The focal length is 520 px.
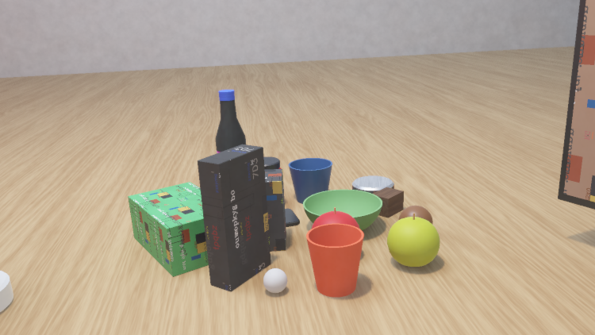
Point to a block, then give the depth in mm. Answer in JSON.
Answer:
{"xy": [390, 201], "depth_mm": 957}

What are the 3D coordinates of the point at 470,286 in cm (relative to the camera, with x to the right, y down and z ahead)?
(24.1, 16.5, 71.7)

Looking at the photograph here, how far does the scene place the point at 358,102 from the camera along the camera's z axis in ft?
6.99

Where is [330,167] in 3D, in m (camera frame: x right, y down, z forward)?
(0.065, -0.001, 1.032)

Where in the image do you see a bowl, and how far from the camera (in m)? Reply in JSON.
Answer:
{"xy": [345, 204], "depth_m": 0.974}

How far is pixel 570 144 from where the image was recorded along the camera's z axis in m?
0.78

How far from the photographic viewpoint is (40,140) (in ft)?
5.62

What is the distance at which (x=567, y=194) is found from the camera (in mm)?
800

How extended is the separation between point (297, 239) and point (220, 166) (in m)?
0.26

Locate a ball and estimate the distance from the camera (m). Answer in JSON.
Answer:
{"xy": [275, 280], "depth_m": 0.708}

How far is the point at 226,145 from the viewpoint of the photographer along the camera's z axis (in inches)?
39.78

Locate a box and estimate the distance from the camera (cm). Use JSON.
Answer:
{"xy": [171, 226], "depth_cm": 76.5}

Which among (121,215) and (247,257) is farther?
(121,215)

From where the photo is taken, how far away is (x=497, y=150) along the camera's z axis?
1.36 meters

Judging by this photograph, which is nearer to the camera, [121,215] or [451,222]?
[451,222]

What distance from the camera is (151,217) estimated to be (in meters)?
0.81

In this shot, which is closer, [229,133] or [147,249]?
[147,249]

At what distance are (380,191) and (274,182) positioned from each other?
26.0 cm

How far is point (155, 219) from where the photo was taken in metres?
0.80

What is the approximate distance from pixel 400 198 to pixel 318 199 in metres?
0.16

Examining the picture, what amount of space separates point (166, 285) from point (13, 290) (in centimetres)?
22.7
